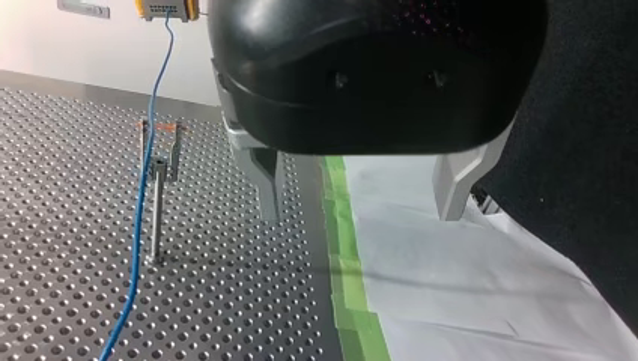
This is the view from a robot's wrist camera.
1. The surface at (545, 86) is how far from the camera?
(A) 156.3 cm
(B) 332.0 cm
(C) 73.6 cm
(C)
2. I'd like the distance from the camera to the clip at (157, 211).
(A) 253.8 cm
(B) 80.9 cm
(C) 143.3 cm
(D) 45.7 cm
(D)
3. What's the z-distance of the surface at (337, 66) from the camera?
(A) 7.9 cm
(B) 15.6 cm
(A)
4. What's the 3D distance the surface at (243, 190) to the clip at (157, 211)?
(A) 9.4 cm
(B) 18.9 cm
(B)
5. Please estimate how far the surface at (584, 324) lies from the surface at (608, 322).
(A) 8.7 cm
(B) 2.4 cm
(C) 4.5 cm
(C)
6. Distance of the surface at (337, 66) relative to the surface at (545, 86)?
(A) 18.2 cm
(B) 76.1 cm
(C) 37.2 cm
(B)
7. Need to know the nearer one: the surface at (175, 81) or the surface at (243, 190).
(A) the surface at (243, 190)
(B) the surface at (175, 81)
(A)
